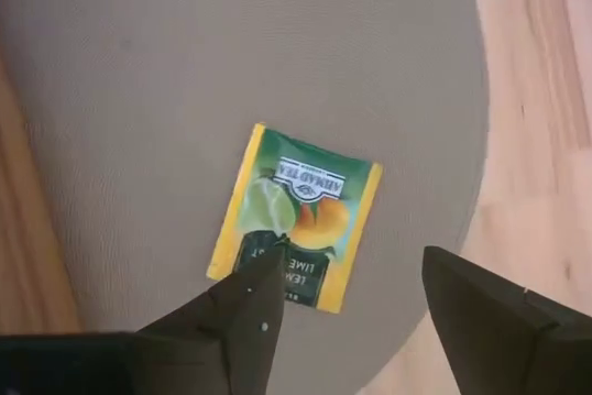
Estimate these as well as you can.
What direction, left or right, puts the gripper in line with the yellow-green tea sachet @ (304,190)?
left
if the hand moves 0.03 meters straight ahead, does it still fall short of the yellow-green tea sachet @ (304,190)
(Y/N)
Y.
